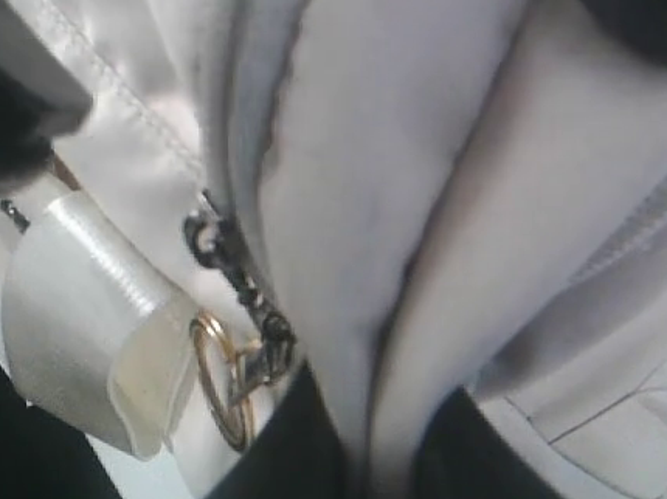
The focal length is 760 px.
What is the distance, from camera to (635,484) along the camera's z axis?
249mm

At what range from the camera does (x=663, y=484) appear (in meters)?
0.25

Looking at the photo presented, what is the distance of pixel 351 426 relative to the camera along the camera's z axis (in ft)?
0.31

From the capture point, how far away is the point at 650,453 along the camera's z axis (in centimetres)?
24.6
